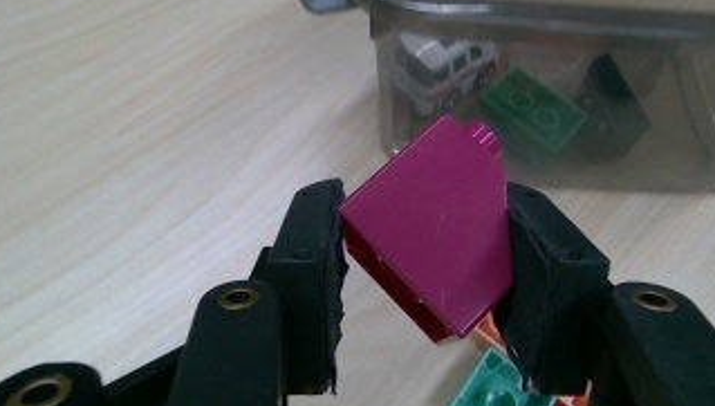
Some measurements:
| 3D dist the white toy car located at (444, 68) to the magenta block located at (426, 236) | 10.6 centimetres |
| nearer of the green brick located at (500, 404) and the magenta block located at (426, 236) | the magenta block |
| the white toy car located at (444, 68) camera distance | 17.8 centimetres |
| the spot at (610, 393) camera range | 7.0 centimetres |
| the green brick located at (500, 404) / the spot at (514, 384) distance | 1.0 centimetres |
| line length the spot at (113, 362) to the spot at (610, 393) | 21.3 centimetres |
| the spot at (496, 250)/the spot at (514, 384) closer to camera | the spot at (496, 250) |
